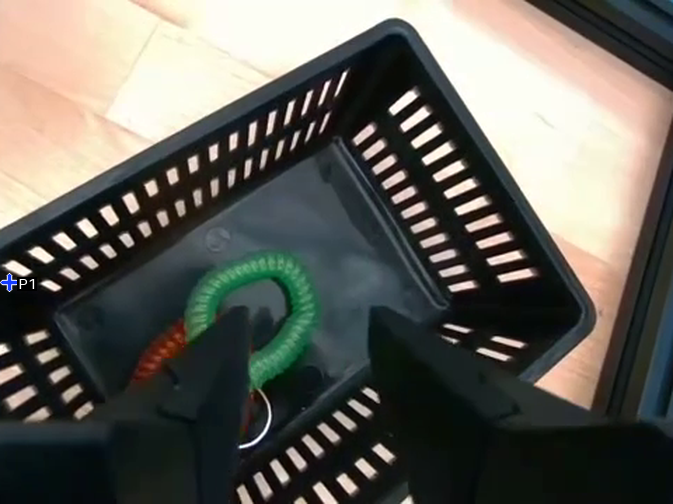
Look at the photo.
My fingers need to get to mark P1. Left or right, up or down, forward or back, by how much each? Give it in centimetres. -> left: 8.2 cm, up: 0.4 cm, forward: 1.6 cm
